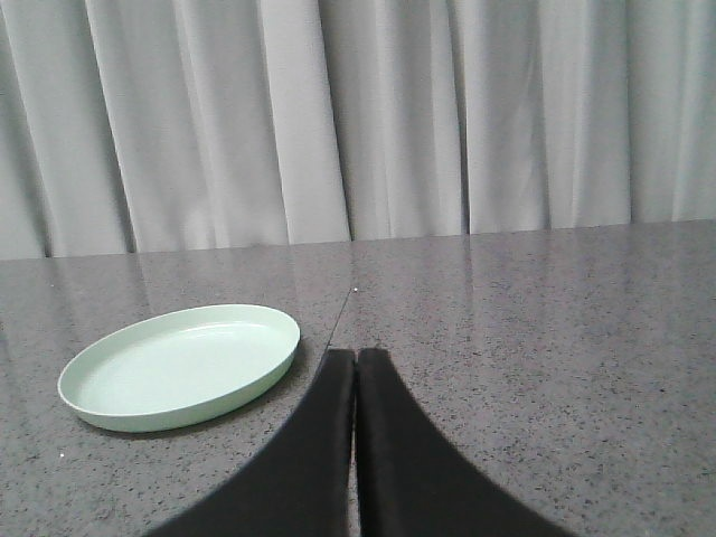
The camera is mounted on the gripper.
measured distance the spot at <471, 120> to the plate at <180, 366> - 0.51m
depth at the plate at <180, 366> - 0.47m
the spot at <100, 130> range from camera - 0.83m
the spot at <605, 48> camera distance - 0.73m
